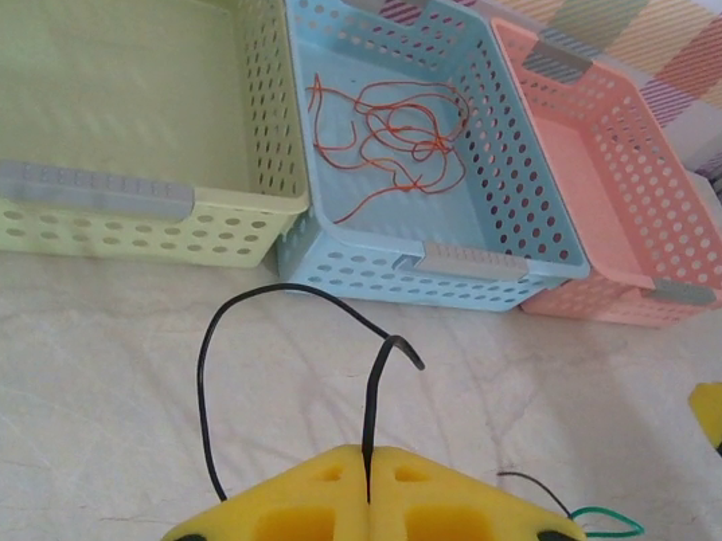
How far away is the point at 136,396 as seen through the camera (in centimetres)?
27.2

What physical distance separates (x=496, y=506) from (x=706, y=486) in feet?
1.536

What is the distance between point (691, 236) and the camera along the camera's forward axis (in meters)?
0.507

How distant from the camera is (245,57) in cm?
41.8

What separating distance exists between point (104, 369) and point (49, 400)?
0.028 meters

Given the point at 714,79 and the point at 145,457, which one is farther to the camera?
the point at 714,79

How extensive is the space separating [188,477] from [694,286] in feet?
1.288

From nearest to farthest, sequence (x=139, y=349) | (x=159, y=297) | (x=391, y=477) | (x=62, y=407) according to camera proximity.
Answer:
1. (x=391, y=477)
2. (x=62, y=407)
3. (x=139, y=349)
4. (x=159, y=297)

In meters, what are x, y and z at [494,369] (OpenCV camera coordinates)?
(0.099, 0.074, 0.389)

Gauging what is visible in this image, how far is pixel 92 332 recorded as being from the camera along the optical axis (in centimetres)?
27.8

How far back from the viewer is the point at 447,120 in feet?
1.705

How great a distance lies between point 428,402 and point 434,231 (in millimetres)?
147

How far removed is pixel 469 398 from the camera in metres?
0.366

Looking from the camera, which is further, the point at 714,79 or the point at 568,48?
the point at 714,79

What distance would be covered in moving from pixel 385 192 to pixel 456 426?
19.1 centimetres

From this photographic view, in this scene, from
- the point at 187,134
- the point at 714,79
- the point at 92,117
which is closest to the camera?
the point at 92,117

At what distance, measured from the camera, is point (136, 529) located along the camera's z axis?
242 millimetres

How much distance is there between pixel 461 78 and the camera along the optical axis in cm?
51.8

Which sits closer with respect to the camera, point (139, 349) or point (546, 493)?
point (139, 349)

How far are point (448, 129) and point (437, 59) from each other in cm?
7.4

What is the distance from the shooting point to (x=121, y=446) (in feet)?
0.843

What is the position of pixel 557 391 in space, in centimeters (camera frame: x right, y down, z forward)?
(15.3, 9.4, 40.7)

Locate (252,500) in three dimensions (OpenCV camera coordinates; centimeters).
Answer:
(-1.5, 3.1, 7.2)
